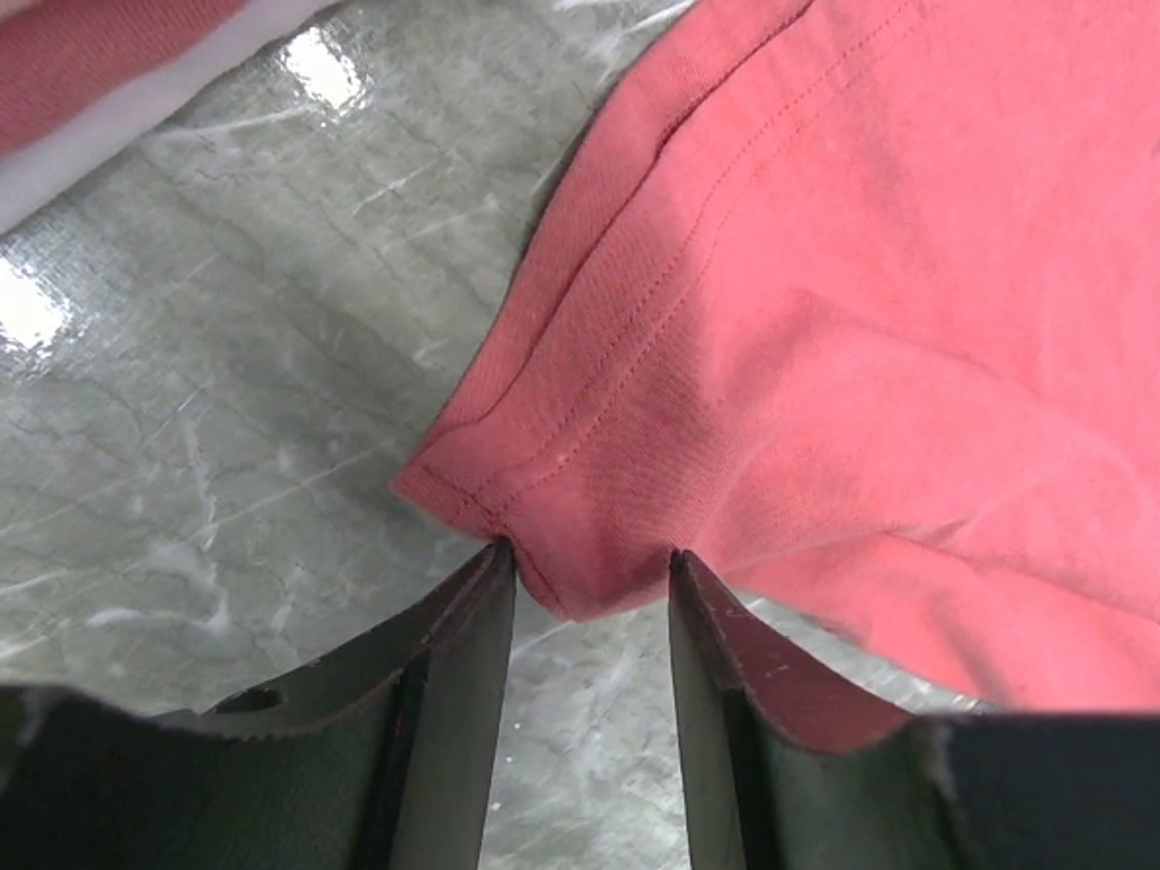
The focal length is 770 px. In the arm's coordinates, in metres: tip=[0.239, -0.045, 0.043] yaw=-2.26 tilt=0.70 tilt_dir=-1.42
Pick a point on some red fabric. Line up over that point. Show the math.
Red fabric: at (872, 320)
Spot straight below the gripper: (538, 514)
Error right in the image ≈ 0.100 m
Error up in the image ≈ 0.034 m
Image right, in the arm's axes = (cos(yaw), sin(yaw)) = (cos(-2.26), sin(-2.26)) = (-0.636, -0.772)
Image up, in the arm's axes = (-sin(yaw), cos(yaw)) = (0.772, -0.636)
Move = error right · image right + error up · image up = 0.100 · (-0.636, -0.772) + 0.034 · (0.772, -0.636) = (-0.037, -0.099) m
Target = tip + move = (0.239, -0.045) + (-0.037, -0.099) = (0.202, -0.144) m
Distance to move = √((-0.037)² + (-0.099)²) = 0.106 m
Lined up before moving (within 0.02 m)? 0.106 ≥ 0.02, so no
